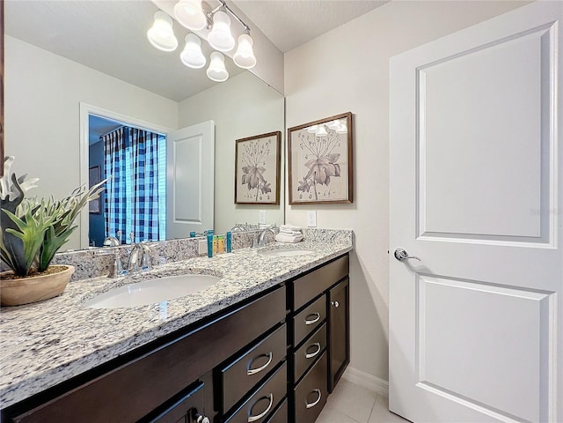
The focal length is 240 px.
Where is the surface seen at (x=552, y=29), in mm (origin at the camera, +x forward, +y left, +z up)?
(959, -1075, 722)

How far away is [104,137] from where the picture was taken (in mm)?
978

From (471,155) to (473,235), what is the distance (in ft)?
1.21

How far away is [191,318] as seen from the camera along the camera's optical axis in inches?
23.3

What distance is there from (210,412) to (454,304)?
114 cm

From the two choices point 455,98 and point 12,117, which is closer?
point 12,117

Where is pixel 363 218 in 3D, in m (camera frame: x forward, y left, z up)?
(1.57, -0.54, -0.05)

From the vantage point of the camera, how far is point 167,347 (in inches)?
21.6

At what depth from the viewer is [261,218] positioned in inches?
72.0

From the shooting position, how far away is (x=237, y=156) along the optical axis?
164cm

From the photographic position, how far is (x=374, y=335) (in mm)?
1540

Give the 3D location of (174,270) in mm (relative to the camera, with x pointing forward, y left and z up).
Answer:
(1009, 446, -248)

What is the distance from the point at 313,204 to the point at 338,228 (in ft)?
0.85

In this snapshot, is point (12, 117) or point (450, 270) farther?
point (450, 270)

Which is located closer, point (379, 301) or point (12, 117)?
point (12, 117)

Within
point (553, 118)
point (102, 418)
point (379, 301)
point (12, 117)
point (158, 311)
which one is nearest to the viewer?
point (102, 418)

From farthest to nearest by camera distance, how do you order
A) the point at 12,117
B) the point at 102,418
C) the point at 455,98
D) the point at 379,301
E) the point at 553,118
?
the point at 379,301 → the point at 455,98 → the point at 553,118 → the point at 12,117 → the point at 102,418

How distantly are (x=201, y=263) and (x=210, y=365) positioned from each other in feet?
1.81

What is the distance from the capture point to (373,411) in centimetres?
135

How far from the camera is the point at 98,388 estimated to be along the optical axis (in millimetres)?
441

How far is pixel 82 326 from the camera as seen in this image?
52cm

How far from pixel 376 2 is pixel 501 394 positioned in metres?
2.16

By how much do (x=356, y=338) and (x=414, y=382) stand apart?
41 centimetres
